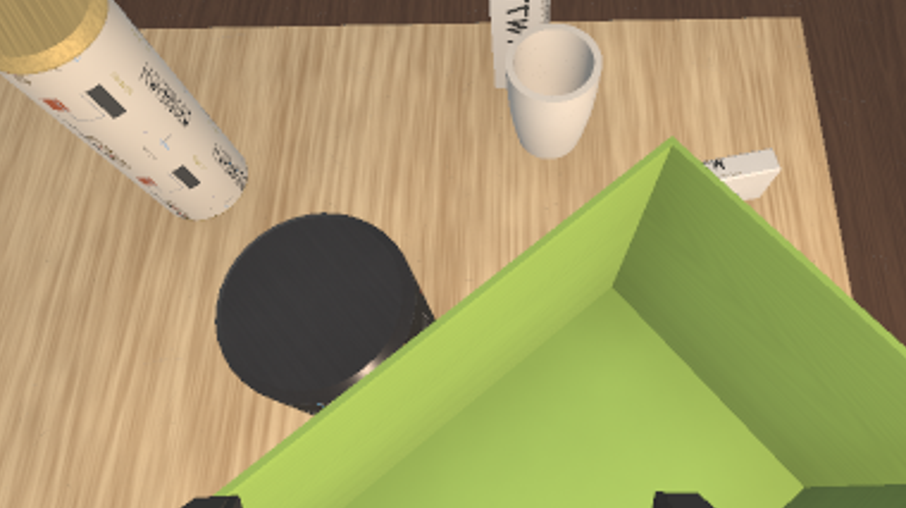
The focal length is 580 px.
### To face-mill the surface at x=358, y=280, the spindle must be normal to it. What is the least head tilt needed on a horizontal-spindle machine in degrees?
90

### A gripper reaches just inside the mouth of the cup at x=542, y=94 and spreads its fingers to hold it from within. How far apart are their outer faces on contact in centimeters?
4.2

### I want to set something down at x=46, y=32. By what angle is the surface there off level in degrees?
0

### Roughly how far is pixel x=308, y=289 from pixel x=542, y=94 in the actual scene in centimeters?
20.5

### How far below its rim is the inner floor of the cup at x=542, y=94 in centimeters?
5.6

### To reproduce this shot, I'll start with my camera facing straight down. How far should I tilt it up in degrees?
24

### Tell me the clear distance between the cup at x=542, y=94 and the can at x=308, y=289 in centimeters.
11.0

